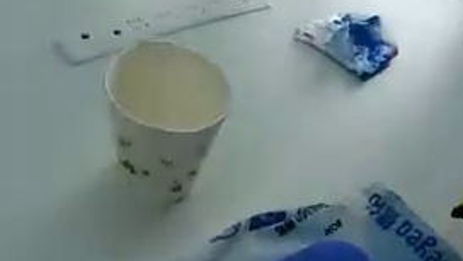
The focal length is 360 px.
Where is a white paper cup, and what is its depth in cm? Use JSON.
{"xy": [167, 92], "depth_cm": 21.7}
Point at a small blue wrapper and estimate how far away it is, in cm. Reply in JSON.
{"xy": [361, 41], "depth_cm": 41.8}
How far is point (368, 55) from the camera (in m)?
0.41
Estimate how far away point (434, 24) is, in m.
0.62
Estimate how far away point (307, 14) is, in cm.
46.9
